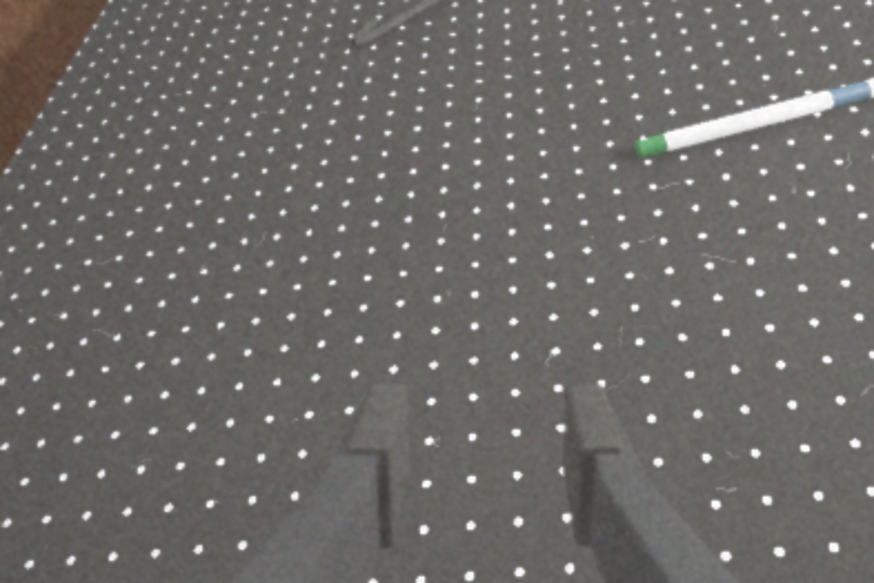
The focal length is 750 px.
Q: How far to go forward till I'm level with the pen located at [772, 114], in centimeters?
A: 23.5 centimeters
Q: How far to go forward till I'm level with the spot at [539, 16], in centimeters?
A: 35.4 centimeters
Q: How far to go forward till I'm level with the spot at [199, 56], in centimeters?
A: 39.4 centimeters
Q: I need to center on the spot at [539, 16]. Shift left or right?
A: Right
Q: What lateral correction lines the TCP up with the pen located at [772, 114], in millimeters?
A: 136 millimeters right
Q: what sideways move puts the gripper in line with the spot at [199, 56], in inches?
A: 7.5 inches left
